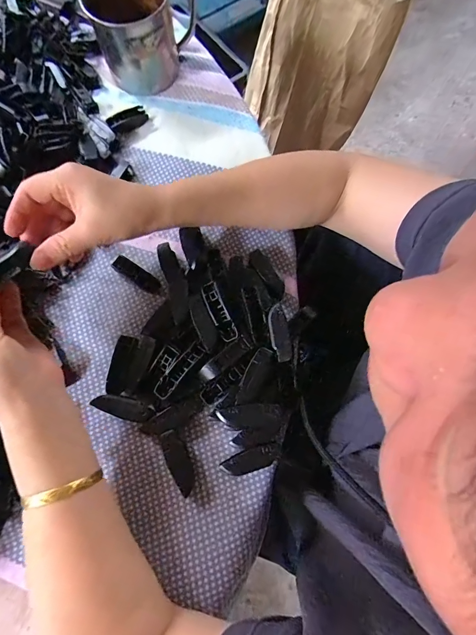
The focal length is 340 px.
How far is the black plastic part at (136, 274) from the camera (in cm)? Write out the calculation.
Edges: (115, 259), (160, 292)
Real size ≈ 5.7 cm
Size in the image = √((160 - 115)² + (292 - 259)²) = 56 px
Depth = focal length · real size / size in the image = 340 · 5.7 / 56 = 34.6 cm
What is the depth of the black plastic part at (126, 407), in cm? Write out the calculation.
Edges: (92, 399), (152, 416)
Real size ≈ 5.6 cm
Size in the image = √((152 - 92)² + (416 - 399)²) = 62 px
Depth = focal length · real size / size in the image = 340 · 5.6 / 62 = 30.7 cm
